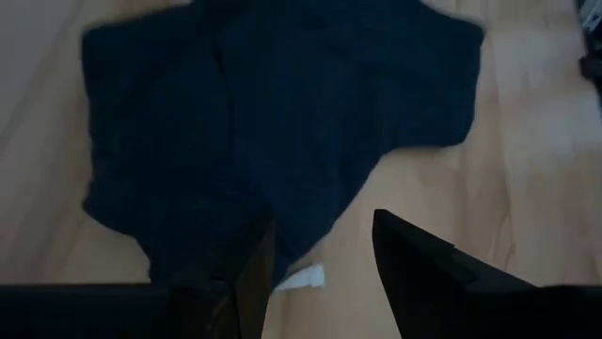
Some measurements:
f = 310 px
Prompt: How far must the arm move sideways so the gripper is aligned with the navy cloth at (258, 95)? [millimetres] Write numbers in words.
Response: left by forty millimetres

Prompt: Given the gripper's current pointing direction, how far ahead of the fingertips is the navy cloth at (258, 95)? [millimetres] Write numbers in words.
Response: one hundred three millimetres

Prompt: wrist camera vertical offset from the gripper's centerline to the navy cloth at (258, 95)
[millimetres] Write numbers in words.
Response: up by thirty-five millimetres

